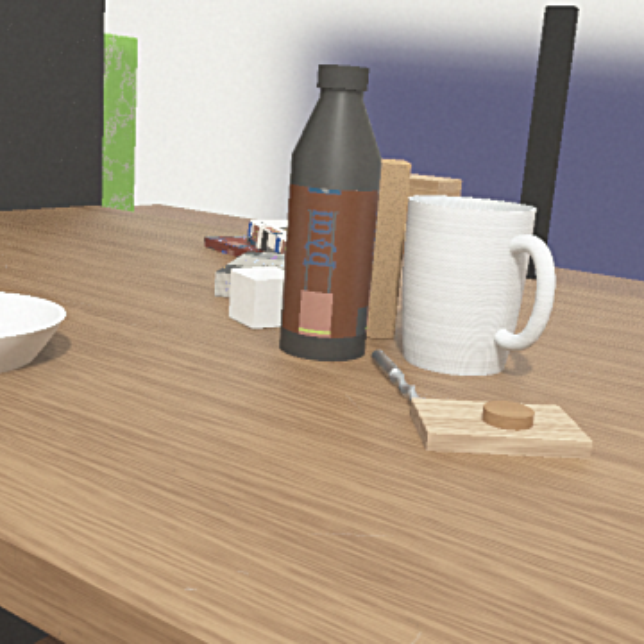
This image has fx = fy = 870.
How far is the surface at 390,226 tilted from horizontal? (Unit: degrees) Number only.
90

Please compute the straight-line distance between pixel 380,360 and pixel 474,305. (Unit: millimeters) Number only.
64

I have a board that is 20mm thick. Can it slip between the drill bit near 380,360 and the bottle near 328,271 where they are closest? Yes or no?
No.

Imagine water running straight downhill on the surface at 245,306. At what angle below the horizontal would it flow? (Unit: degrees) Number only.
90

